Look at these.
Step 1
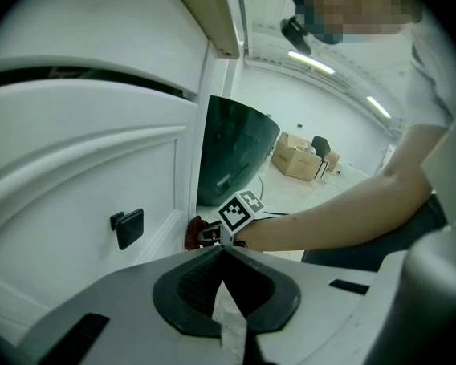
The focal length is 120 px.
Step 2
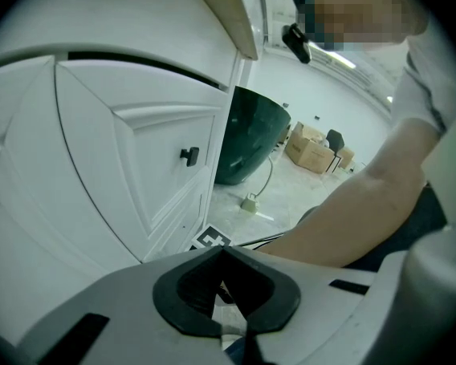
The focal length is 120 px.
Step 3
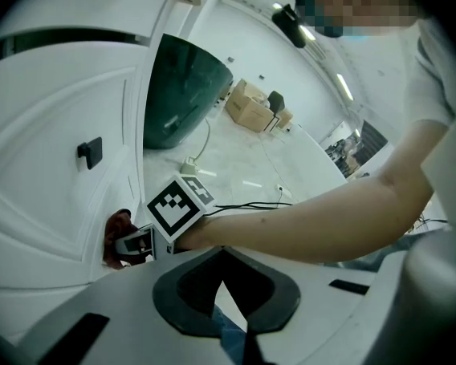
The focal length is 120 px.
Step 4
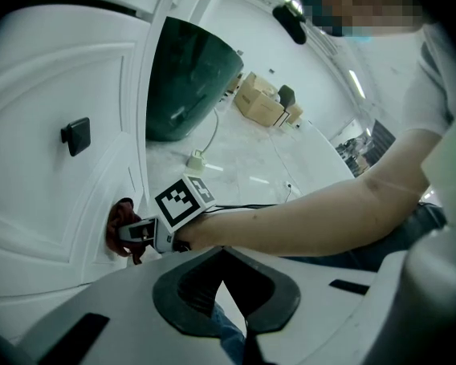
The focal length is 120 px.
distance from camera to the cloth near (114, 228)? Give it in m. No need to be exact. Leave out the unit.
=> 0.17
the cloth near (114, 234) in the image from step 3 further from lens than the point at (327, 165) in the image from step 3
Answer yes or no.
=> no
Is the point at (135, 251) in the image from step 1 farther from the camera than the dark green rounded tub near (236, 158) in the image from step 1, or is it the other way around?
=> dark green rounded tub near (236, 158) in the image from step 1
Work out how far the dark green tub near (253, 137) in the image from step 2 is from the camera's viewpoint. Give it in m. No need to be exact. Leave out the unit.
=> 0.58
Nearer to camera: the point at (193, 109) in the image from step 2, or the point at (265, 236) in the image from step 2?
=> point at (193, 109) in the image from step 2
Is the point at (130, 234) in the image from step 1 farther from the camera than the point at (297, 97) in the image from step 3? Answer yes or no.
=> no
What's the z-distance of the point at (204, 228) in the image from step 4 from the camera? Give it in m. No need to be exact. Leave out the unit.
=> 0.17
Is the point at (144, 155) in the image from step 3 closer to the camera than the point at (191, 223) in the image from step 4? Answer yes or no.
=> no
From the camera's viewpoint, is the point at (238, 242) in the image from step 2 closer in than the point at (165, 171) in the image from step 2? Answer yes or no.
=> no
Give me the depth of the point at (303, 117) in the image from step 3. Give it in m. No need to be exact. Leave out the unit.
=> 4.17
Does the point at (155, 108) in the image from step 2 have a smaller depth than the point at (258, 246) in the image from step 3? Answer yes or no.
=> yes
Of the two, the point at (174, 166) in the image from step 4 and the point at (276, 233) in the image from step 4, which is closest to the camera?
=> point at (276, 233) in the image from step 4
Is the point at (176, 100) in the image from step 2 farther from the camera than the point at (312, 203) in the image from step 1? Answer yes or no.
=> no
